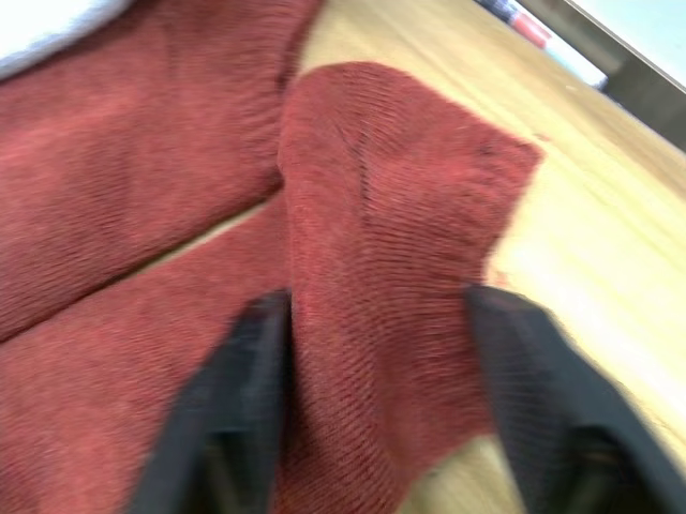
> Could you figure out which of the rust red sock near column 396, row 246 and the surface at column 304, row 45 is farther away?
surface at column 304, row 45
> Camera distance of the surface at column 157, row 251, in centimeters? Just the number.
11.3
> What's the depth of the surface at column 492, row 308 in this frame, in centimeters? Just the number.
8.4
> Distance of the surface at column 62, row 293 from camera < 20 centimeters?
yes
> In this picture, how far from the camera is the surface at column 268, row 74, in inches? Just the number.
5.2
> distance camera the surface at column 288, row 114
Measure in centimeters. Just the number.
11.1
